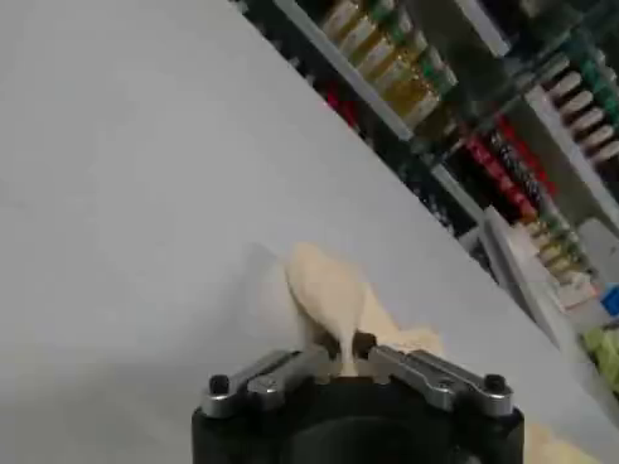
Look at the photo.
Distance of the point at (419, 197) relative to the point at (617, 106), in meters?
around 0.668 m
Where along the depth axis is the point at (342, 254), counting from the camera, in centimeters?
around 32.7 cm
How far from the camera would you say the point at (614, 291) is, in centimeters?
around 101.6 cm
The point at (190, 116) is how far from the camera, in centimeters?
around 28.1 cm
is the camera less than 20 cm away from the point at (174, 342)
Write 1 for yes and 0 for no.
1
